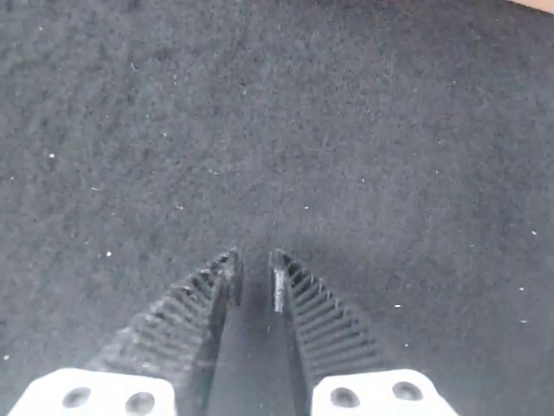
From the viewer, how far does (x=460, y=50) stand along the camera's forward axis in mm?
152

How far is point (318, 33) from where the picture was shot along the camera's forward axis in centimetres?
14.8

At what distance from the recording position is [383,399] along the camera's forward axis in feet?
0.242

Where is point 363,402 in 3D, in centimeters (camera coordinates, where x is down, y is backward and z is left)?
(3.7, -7.3, -1.7)

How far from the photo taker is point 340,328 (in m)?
0.096

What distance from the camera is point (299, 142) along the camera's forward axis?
5.70 inches

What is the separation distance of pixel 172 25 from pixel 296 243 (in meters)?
0.092

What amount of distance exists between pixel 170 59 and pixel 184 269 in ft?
0.249

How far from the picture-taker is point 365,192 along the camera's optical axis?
0.476 feet

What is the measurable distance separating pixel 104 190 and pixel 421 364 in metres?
0.129

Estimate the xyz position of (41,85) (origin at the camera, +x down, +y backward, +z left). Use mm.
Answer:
(-42, -139, 81)

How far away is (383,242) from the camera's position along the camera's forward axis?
5.68 inches

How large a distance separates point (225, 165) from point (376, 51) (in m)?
0.072

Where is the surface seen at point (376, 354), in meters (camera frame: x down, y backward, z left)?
(0.034, -0.088, -0.024)

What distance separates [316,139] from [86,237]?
0.089m

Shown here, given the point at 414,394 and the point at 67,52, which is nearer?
the point at 414,394

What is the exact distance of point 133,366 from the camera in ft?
0.270

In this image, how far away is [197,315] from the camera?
0.324 feet

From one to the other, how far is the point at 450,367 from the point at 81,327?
131mm

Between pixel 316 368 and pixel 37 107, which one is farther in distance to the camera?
pixel 37 107
